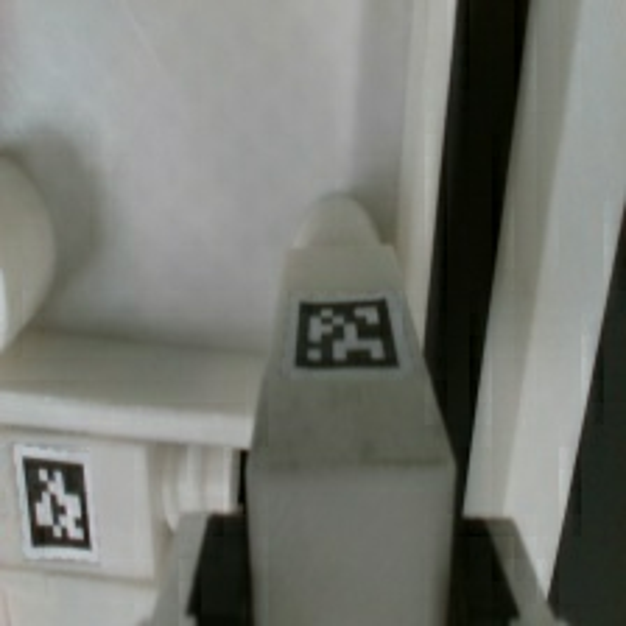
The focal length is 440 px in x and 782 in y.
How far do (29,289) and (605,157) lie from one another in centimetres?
16.9

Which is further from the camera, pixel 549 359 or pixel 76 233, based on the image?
pixel 76 233

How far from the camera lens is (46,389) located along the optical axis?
13.5 centimetres

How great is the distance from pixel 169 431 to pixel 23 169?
0.072m

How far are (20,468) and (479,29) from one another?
0.529ft

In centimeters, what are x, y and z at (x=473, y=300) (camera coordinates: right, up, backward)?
(5.6, 0.2, -15.8)

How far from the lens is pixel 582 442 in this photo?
0.170 metres

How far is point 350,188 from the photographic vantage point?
0.487 feet

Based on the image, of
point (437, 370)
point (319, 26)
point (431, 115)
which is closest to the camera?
point (431, 115)

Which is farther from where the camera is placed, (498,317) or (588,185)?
(498,317)

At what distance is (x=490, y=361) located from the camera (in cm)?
15.6

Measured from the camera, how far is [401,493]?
0.064m

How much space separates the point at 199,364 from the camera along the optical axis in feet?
0.505

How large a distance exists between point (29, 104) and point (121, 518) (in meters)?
0.081

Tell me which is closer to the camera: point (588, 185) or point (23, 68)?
point (588, 185)

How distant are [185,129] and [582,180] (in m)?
0.118

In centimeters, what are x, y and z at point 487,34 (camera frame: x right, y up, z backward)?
(5.3, 4.8, -13.9)

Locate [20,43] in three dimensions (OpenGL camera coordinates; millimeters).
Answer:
(-94, 47, -140)

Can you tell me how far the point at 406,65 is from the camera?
0.140m

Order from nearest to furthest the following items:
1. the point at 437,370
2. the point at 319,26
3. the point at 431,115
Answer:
the point at 431,115 → the point at 319,26 → the point at 437,370

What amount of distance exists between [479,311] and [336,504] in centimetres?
11.1

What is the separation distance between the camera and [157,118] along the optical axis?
144 millimetres

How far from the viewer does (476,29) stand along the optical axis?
139mm
